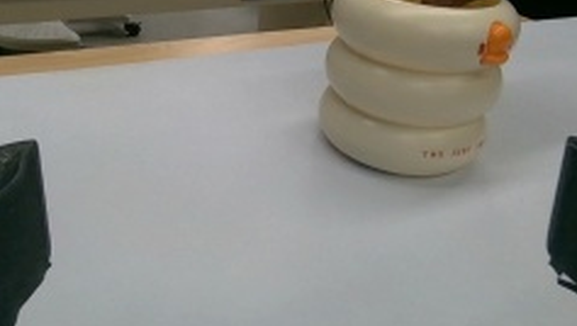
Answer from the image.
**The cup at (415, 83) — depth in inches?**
It's roughly 11.1 inches from the lens.

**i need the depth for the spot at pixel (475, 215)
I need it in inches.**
Approximately 11.5 inches.

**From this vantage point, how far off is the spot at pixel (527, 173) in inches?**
Roughly 13.1 inches from the viewpoint.

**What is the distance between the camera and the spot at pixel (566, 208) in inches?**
3.6 inches, roughly.

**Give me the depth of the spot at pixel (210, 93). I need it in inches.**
The spot at pixel (210, 93) sits about 15.1 inches away.

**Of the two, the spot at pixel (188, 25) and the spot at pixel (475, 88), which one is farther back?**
It's the spot at pixel (188, 25).

